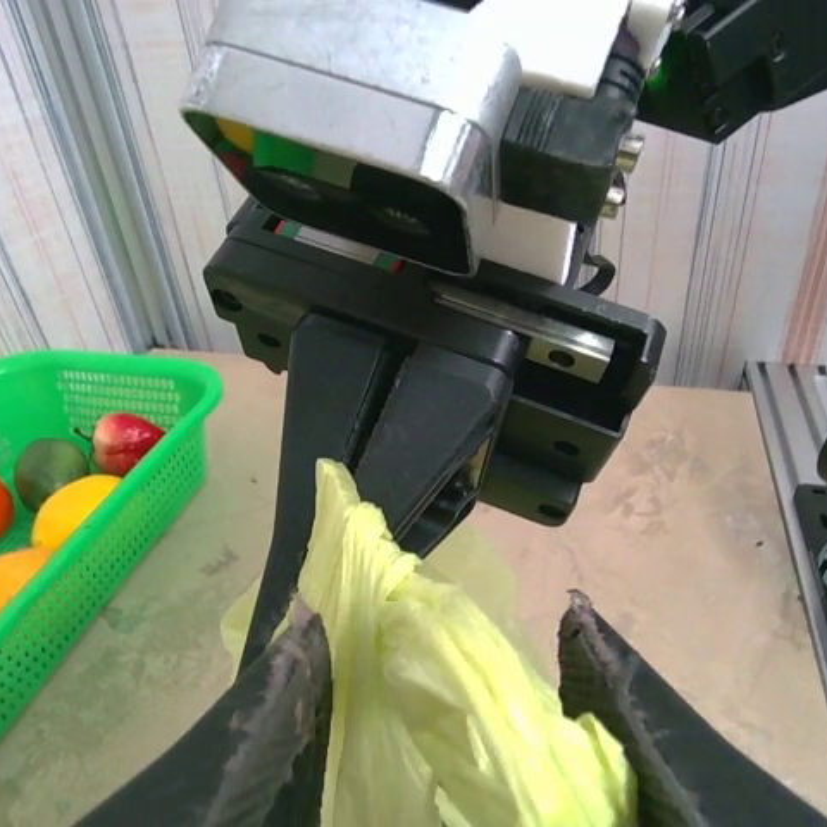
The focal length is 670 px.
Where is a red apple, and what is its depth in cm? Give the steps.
Pixel: (123, 438)
Edges: (97, 464), (141, 417)
Span in the image = √((141 - 97)² + (464 - 417)²) = 64 px
Actual span ≈ 5.5 cm
Depth = focal length · actual span / span in the image = 670 · 5.5 / 64 = 57.6 cm
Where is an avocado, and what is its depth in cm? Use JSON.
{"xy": [50, 464], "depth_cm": 56.0}
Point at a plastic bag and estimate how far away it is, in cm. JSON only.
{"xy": [452, 736], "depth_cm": 7.1}
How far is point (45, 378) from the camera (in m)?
0.645
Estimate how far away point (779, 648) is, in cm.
43.9
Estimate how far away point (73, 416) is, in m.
0.661
